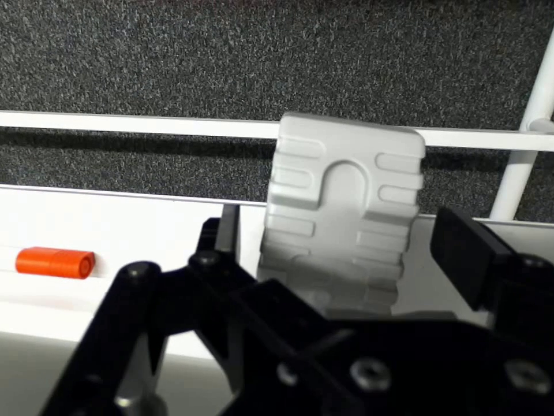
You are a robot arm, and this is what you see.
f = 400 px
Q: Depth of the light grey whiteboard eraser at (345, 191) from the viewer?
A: 152 mm.
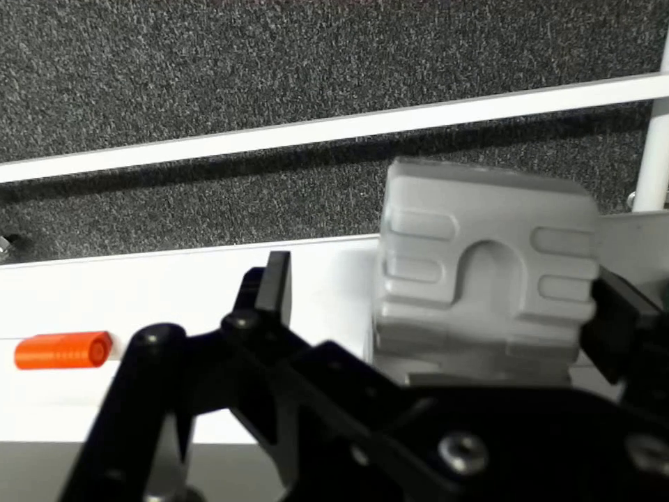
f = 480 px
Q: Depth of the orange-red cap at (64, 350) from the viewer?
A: 224 mm.
